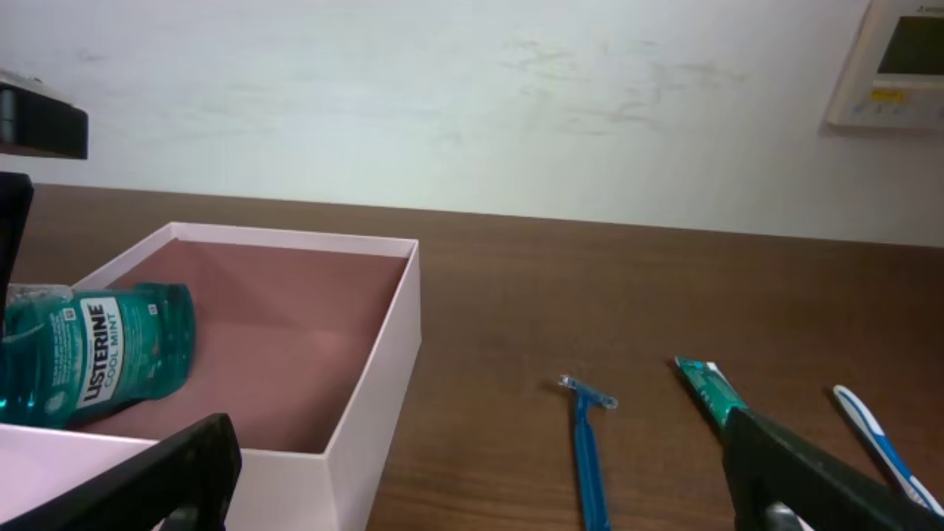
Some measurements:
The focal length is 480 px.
For alignment with the teal Listerine mouthwash bottle at 96,347, what lateral step should the arm take? Answer in meters. 0.210 m to the left, roughly.
Work out how far left or right the toothbrush at 860,415 is from the claw. Answer in meters. Around 0.267 m to the right.
Along the approach vector, what's the offset from the TCP to the teal Listerine mouthwash bottle at 96,347? Answer in meters. The teal Listerine mouthwash bottle at 96,347: 0.149 m.
What advance is still needed to bring the fingertips level with the toothbrush at 860,415? Answer in meters. Approx. 0.182 m.
